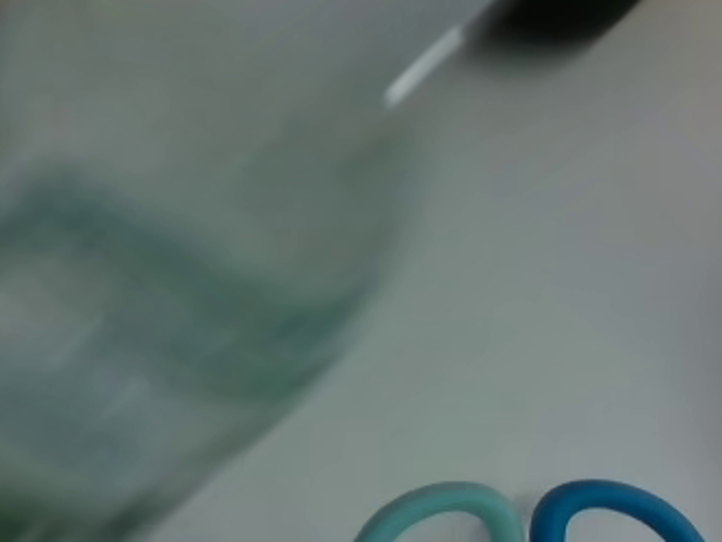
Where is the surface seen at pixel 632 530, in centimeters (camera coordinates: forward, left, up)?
(29.8, -6.0, -5.8)

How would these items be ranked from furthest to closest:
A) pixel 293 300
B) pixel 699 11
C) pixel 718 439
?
pixel 699 11, pixel 718 439, pixel 293 300

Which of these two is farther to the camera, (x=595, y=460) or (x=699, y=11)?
(x=699, y=11)

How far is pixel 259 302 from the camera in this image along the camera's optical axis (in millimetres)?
275

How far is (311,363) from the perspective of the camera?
0.923 ft

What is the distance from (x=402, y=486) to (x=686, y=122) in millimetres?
134

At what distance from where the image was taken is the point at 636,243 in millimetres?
332

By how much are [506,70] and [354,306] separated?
0.269 feet

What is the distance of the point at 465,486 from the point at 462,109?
96 millimetres

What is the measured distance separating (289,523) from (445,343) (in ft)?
0.191

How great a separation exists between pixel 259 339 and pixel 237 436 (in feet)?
0.069

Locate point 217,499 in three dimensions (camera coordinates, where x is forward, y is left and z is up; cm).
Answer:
(26.2, 2.9, -4.6)

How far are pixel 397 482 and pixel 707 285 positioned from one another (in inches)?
4.05

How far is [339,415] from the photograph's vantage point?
0.921 ft

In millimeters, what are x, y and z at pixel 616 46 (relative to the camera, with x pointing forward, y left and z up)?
(355, -65, 57)

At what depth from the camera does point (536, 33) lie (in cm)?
33.6

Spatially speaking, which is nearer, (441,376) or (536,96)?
(441,376)

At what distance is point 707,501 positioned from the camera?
0.310 metres

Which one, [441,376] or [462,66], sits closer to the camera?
[441,376]

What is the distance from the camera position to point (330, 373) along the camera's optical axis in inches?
11.18

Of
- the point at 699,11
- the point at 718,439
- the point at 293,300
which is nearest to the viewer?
the point at 293,300

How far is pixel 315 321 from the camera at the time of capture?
283mm

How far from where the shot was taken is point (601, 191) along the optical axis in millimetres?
334
